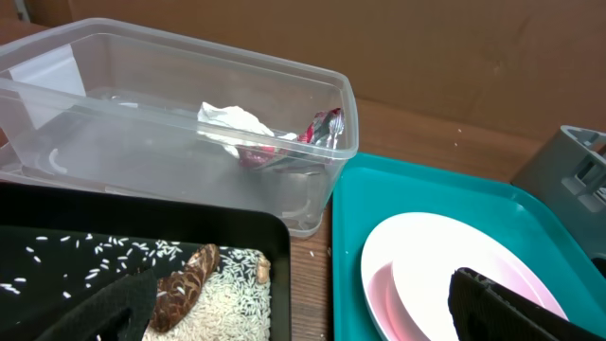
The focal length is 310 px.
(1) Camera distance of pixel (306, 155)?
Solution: 24.4 cm, roughly.
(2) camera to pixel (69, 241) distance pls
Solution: I'd estimate 24.6 cm.
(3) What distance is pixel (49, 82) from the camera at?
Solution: Depth: 30.5 cm.
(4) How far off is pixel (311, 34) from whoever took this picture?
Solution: 54.9 cm from the camera.
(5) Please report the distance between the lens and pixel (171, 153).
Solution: 25.7 cm.
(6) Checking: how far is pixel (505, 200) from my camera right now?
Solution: Pixel (505, 200) sits about 43.0 cm away.
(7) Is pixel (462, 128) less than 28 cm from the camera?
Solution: no
